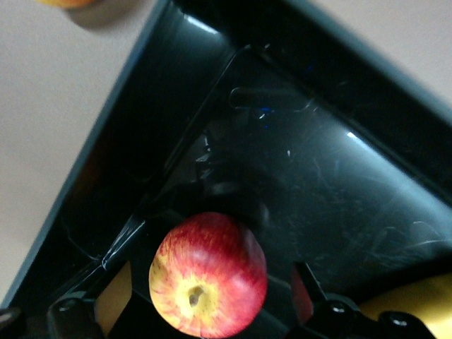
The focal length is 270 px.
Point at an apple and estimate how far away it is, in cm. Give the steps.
Pixel: (208, 275)
Opposite edges: (157, 252), (264, 301)
Span in the image = √((264 - 157)² + (301 - 252)²) = 118 px
Physical span ≈ 7.0 cm
Depth = focal length · physical span / span in the image = 270 · 7.0 / 118 = 16.0 cm
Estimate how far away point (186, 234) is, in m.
0.161
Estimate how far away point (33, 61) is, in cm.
20.4
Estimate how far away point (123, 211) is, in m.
0.201
